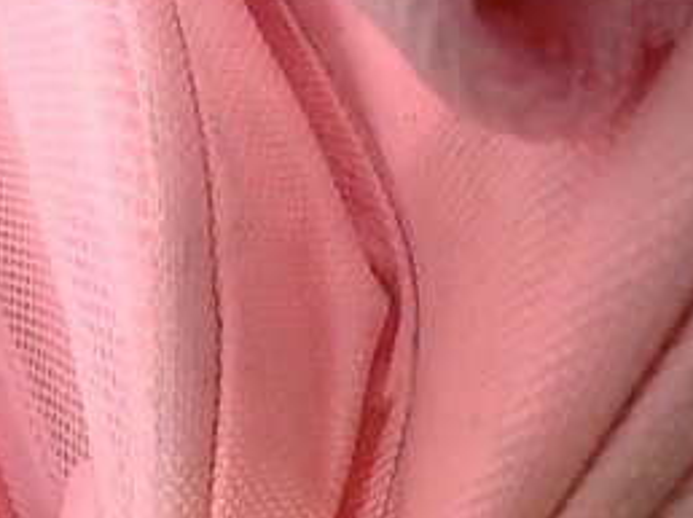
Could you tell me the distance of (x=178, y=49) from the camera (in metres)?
0.10

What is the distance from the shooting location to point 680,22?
0.06 m

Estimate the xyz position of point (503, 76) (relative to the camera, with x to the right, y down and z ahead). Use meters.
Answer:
(0.010, -0.011, 0.066)

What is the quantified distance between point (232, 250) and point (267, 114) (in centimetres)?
1.4

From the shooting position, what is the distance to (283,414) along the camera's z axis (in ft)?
0.30

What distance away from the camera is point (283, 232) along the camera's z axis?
9.7 cm

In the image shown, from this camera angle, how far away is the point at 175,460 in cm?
8.9

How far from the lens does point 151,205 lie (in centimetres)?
9.5

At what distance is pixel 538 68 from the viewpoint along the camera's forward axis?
0.07m

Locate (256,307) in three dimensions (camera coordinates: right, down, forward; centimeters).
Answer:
(-0.8, 0.4, 9.4)

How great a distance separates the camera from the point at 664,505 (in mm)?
65

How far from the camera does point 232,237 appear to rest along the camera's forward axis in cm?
9.5

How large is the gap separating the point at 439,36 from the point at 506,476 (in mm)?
28

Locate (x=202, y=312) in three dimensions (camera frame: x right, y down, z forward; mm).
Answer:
(-12, 5, 93)
